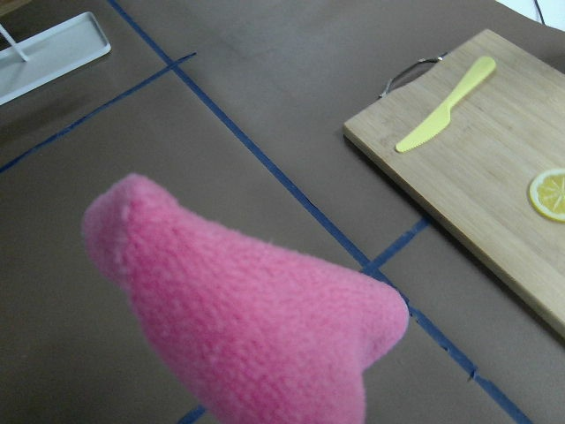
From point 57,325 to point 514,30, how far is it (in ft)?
2.128

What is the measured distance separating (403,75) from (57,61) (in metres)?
0.504

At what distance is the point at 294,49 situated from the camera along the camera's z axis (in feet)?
1.854

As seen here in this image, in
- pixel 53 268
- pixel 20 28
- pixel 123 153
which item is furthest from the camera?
pixel 20 28

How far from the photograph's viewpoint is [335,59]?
0.546 metres

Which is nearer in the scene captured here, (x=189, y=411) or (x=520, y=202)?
(x=189, y=411)

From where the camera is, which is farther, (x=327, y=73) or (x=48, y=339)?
(x=327, y=73)

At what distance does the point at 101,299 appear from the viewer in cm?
42.2

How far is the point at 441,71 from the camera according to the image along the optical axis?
492 mm

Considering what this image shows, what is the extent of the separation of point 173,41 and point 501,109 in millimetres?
456

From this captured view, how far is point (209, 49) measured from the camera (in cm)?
58.6

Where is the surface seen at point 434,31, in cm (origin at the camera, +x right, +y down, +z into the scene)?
(20.3, -24.1, 54.8)

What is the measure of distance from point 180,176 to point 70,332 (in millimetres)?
202

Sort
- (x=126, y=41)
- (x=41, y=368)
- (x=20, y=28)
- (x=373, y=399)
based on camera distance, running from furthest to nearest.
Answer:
(x=20, y=28), (x=126, y=41), (x=41, y=368), (x=373, y=399)

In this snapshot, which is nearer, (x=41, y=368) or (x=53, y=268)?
(x=41, y=368)

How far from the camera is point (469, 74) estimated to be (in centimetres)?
48.2

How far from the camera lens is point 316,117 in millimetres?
503

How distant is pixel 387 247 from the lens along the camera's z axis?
1.349 feet

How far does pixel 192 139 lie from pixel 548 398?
17.66 inches

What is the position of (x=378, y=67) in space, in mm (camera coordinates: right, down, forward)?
(123, -185, 529)

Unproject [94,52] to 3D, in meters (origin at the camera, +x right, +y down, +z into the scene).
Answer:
(-0.286, -0.238, 0.614)

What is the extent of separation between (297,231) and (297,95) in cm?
19.3

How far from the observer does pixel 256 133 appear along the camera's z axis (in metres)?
0.502
